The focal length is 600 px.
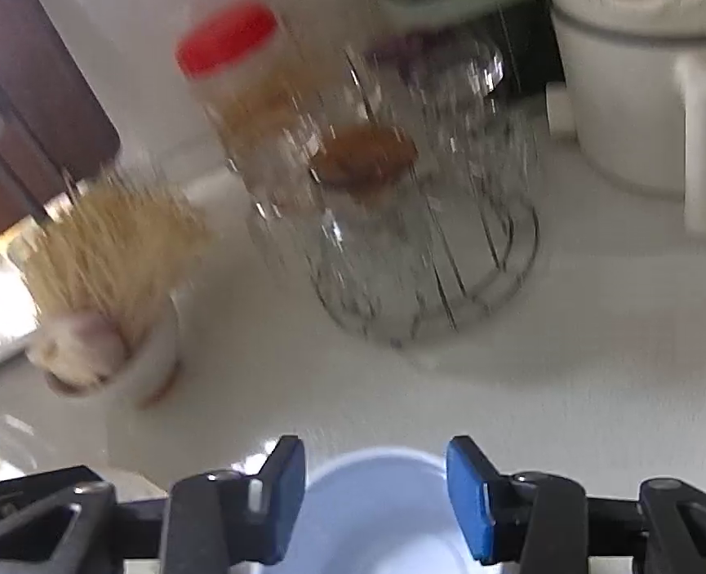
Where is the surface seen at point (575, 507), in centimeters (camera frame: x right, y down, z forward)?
(3.3, 3.3, 8.2)

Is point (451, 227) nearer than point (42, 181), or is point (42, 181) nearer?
point (451, 227)

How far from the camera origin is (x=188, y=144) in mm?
608

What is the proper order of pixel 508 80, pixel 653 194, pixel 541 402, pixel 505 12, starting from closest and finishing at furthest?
pixel 541 402, pixel 653 194, pixel 505 12, pixel 508 80

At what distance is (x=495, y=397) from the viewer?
0.349 metres

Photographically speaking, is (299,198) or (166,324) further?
(166,324)

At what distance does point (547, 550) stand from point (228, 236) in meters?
0.512

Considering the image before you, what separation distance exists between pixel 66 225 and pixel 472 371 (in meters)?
0.314

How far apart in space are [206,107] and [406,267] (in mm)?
257

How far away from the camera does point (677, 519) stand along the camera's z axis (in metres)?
0.072

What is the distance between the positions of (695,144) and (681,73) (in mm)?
46

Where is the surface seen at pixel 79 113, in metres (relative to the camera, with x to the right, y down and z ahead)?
(-0.250, -0.159, 0.497)

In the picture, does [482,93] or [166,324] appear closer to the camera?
[482,93]

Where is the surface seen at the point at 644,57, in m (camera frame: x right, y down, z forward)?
(0.175, -0.140, 0.316)

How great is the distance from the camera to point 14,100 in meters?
0.461

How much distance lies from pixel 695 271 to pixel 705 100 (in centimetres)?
12.4

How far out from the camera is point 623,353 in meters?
0.334

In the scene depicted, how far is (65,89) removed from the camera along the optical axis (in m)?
0.482

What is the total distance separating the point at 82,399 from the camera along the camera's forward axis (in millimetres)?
391

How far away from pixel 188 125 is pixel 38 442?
34.2 cm

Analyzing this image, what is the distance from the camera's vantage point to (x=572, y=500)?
0.084 meters

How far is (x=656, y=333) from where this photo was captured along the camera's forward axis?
33.3 cm

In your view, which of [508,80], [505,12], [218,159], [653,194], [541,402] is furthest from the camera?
[218,159]
